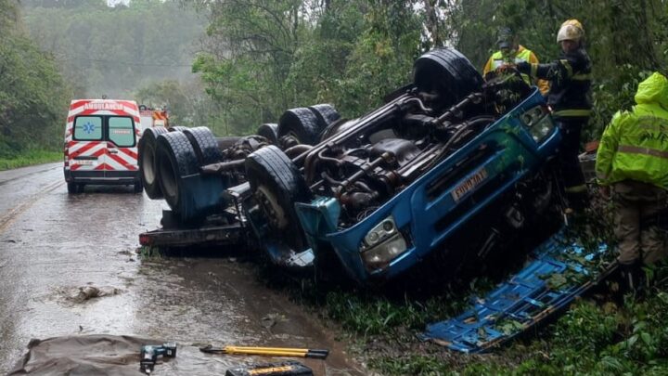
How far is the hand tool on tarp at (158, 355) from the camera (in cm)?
543.0
